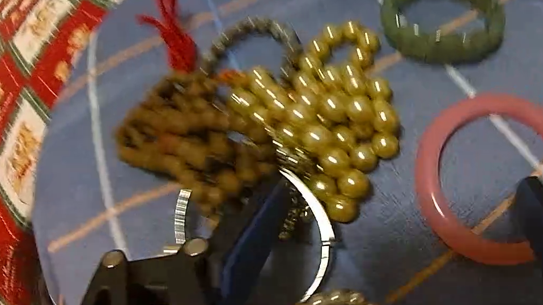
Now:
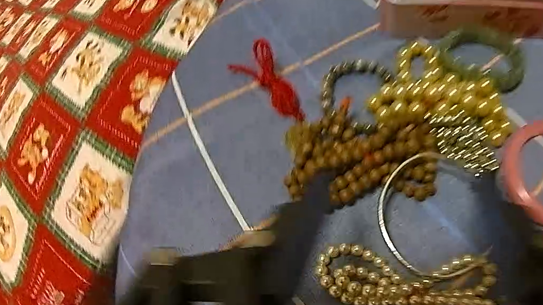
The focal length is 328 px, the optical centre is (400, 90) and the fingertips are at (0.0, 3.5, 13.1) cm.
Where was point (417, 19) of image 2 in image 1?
out of view
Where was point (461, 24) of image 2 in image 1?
out of view
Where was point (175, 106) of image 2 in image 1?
[84, 63]
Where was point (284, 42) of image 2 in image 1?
out of view
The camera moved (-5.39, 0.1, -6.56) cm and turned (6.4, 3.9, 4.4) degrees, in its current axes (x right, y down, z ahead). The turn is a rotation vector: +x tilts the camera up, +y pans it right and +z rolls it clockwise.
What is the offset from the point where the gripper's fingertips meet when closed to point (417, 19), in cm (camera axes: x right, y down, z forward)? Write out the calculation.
Match in image 1: out of view, so can't triangulate
Depth ≈ 24.9 cm
Right of the camera = (x − centre x) × depth / focal length = (417 − 400) × 24.9 / 328 = 1.3 cm
Down from the camera = (y − centre y) × depth / focal length = (19 − 90) × 24.9 / 328 = -5.4 cm
From the fingertips = (right, down, depth) − fingertips = (1.3, -5.4, 24.9) − (0.0, 3.5, 13.1) = (1.3, -8.9, 11.8) cm
Between the fingers? no
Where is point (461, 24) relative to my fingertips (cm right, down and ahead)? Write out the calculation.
Match in image 1: out of view, so can't triangulate
Depth ≈ 25.9 cm
Right of the camera ≈ 5.0 cm
Down from the camera ≈ -5.4 cm
From the fingertips = (right, down, depth) − fingertips = (5.0, -5.4, 25.9) − (0.0, 3.5, 13.1) = (5.0, -8.9, 12.8) cm
Between the fingers? no
